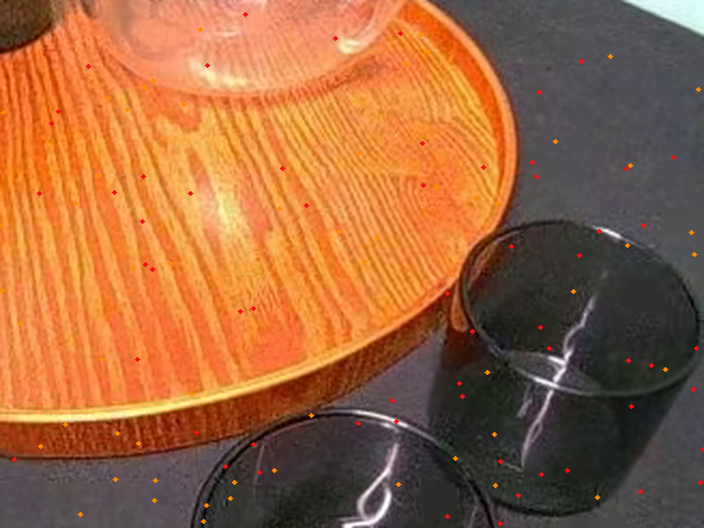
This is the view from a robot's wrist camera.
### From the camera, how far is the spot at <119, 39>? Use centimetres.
It's roughly 36.5 centimeters from the lens.

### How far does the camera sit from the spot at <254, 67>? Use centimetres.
I'd say 35.9 centimeters.

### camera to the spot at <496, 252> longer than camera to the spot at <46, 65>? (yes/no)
no

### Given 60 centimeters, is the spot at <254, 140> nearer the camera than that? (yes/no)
yes

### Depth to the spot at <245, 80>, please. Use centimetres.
Close to 36.2 centimeters.

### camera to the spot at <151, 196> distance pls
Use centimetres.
Around 32.8 centimeters.

